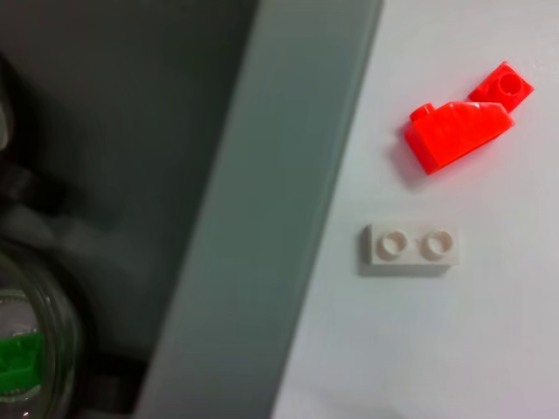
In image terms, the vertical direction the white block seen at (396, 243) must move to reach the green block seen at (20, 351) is down.
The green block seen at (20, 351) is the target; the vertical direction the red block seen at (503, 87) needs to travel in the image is down.
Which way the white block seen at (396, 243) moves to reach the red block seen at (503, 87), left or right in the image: right.
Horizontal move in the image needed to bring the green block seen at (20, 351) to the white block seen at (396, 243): right.
